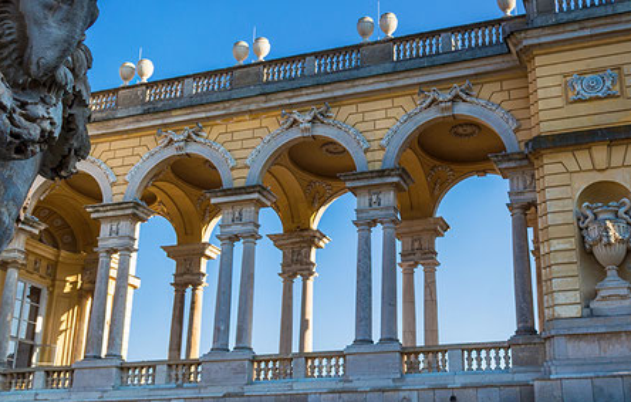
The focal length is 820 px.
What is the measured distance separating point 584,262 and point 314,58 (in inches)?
364

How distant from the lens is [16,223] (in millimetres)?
5284

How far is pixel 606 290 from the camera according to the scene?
16.2 meters

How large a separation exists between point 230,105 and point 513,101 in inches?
295

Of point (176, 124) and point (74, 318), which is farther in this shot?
point (74, 318)

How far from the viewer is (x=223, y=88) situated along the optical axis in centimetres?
2296

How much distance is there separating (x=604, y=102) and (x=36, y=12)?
1504cm

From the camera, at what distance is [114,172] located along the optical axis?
2297 cm

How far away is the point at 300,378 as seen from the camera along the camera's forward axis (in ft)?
62.4

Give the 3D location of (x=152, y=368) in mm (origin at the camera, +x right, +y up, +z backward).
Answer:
(-4070, -4193, -20754)

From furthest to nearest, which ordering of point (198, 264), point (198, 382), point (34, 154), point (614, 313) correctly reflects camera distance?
point (198, 264) → point (198, 382) → point (614, 313) → point (34, 154)

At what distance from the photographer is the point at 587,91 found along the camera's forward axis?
1774 centimetres

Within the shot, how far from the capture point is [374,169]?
19985mm

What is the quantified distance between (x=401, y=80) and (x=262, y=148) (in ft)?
13.4

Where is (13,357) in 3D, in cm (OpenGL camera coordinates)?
(-938, -485, -2586)

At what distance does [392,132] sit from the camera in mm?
20126

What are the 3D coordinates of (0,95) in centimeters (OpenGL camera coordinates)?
(-173, 58, -451)

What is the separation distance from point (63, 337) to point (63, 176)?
2398 centimetres

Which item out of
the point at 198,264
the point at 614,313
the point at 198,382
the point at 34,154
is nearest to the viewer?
the point at 34,154

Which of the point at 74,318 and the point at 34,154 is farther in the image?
the point at 74,318

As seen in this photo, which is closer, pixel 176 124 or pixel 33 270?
pixel 176 124

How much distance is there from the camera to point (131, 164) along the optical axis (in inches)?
902

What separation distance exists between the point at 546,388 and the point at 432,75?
315 inches
